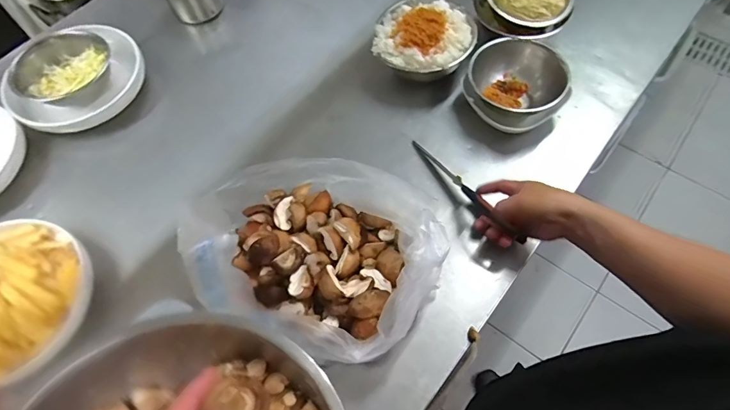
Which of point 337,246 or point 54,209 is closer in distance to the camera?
point 337,246

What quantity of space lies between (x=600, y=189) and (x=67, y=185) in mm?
1771

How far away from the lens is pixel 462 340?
553 millimetres

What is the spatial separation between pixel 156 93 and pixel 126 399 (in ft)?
1.894

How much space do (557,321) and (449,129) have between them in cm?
92.0

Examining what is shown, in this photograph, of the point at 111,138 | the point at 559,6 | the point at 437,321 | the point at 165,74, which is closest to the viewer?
the point at 437,321

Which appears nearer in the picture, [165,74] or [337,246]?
[337,246]

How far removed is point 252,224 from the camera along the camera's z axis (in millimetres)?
642

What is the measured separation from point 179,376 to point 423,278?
29.2 centimetres

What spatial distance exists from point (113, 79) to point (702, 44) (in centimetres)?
267.1

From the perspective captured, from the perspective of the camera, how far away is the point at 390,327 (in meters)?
0.484

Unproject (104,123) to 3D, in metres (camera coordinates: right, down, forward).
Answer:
(-0.458, -0.143, 0.808)

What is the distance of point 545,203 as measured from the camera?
1.670ft

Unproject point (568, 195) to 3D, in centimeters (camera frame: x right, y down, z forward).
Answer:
(24.9, -1.2, 50.4)

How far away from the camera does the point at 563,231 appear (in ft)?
1.678

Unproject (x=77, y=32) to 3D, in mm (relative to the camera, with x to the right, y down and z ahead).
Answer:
(-480, -290, 773)

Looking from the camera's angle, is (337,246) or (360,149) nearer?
(337,246)

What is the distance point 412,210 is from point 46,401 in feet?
1.364

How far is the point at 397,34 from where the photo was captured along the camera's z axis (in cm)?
70.8

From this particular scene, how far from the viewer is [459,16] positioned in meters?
0.722

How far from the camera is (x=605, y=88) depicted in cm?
74.4

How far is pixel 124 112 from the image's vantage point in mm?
820

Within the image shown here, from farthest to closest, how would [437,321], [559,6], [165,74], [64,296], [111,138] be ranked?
1. [165,74]
2. [111,138]
3. [559,6]
4. [64,296]
5. [437,321]
